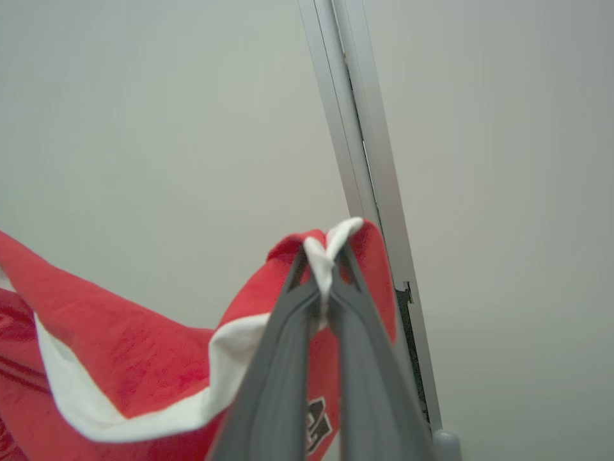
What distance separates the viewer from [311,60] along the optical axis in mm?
374

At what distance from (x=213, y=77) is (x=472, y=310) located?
465 millimetres

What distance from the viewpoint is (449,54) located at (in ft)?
1.034

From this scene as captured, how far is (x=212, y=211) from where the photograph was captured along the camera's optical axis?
19.50 inches

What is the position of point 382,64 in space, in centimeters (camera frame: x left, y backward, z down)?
(-8.5, -34.5, -18.8)

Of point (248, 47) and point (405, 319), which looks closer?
point (248, 47)

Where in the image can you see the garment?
(114, 358)

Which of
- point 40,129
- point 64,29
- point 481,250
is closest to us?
point 481,250

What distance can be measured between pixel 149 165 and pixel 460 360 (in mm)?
557

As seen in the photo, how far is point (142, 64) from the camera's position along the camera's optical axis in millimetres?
459

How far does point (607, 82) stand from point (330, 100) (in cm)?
28.6

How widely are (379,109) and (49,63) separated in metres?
0.552

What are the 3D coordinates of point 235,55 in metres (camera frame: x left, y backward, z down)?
(0.093, -0.404, -0.227)

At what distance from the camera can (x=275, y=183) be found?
44.1cm

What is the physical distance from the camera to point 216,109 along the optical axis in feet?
1.438

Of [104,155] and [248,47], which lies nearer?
[248,47]

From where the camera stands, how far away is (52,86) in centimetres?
53.6

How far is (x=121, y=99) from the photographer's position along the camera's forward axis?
49.1 cm
